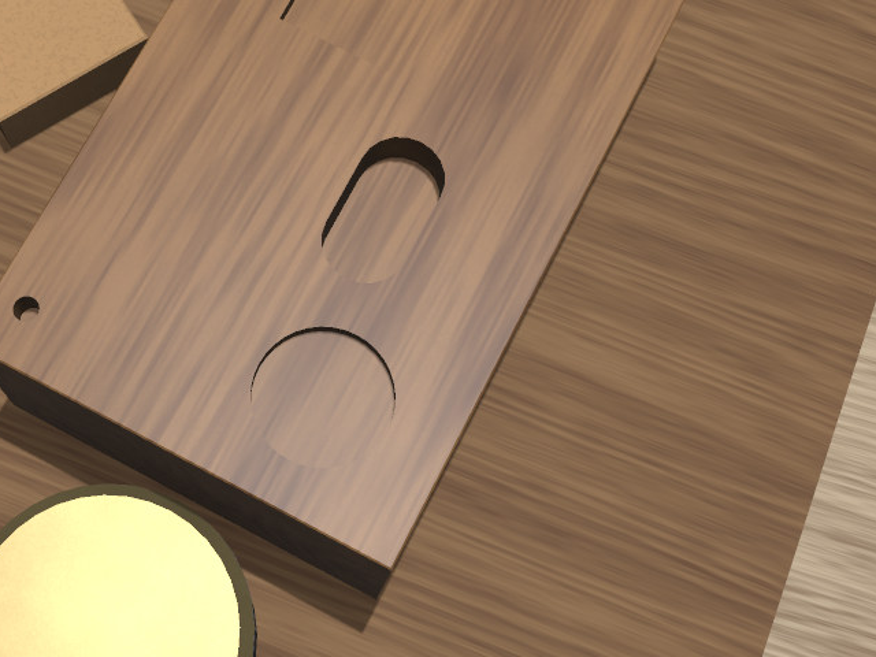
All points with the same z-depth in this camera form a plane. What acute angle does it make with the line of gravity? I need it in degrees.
74°
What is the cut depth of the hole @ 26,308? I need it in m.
0.011 m
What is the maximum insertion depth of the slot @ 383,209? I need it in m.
0.015 m
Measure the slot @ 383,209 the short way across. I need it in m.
0.024 m
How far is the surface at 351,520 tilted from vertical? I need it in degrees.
90°
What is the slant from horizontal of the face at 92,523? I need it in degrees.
0°
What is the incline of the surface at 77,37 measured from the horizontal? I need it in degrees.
0°
